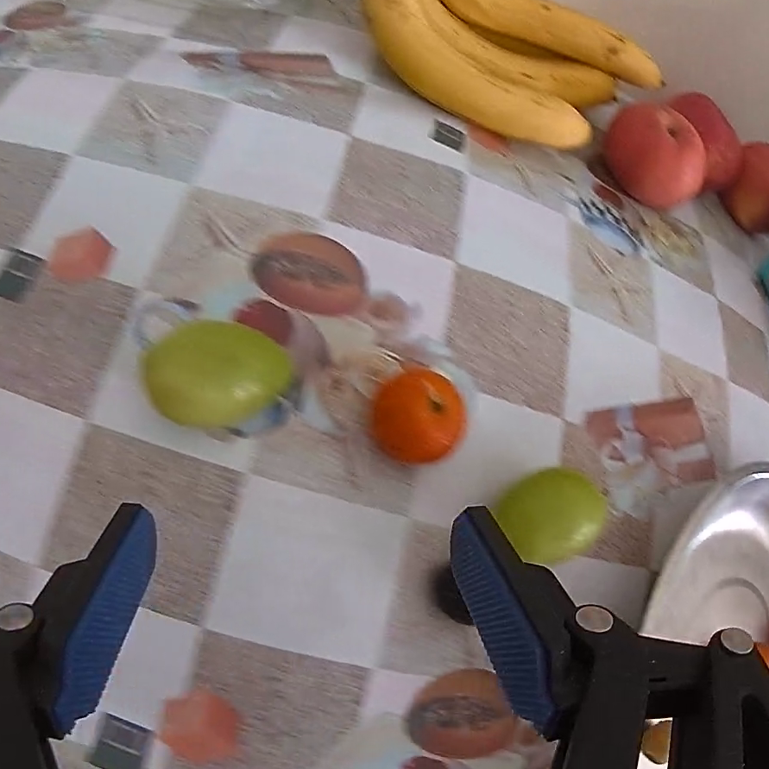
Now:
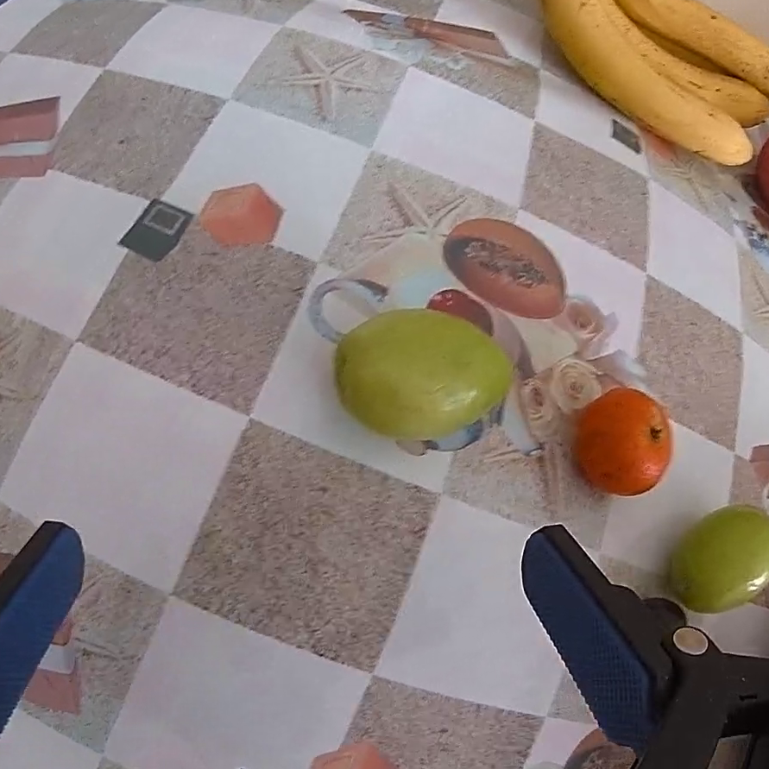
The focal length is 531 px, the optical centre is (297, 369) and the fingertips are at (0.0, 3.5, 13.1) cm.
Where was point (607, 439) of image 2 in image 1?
[389, 415]
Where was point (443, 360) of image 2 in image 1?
[214, 361]
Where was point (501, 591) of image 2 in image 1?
[310, 554]
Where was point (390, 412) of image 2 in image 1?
[180, 407]
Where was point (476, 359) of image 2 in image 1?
[248, 358]
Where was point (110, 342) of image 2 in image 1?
out of view
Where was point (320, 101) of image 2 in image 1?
[149, 146]
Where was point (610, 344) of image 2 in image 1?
[413, 331]
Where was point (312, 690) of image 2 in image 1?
[154, 642]
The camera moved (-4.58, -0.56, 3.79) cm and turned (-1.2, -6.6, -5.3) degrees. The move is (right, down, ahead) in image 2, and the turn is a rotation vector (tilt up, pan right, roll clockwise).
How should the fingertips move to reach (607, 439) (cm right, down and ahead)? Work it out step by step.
In image 1: (389, 415)
Lens distortion: too large to triangulate
Estimated depth ≈ 15.0 cm
Right of the camera ≈ 10.0 cm
Down from the camera ≈ 2.3 cm
From the fingertips = (right, down, depth) - fingertips = (10.0, 2.3, 15.0) - (0.0, 3.5, 13.1) = (10.0, -1.2, 1.9) cm
Would closing now pinch that exact spot? no
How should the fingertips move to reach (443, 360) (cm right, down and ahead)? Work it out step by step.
In image 1: (214, 361)
Lens distortion: small
Without the rotation = (214, 361) rotated by (1.2, 6.6, 5.3) degrees = (277, 345)
Parallax in x = 277 - 443 = -166 px
Pixels from centre = 277 - 297 = -20 px
Depth = (focal length * move right - pixels from centre * move ahead) / parallax = (531 * (-4.58) - (-20) * 3.79) / (-166) = (-2431.98 - (-75.8)) / (-166) = -2356.18 / (-166) = 14.2 cm
Right of the camera = (x - centre x) * depth / focal length = (443 - 297) * 14.2 / 531 = 3.9 cm
Down from the camera = (y - centre y) * depth / focal length = (360 - 369) * 14.2 / 531 = -0.2 cm
From the fingertips = (right, down, depth) - fingertips = (3.9, -0.2, 14.2) - (0.0, 3.5, 13.1) = (3.9, -3.7, 1.1) cm
Would closing now pinch that exact spot? no
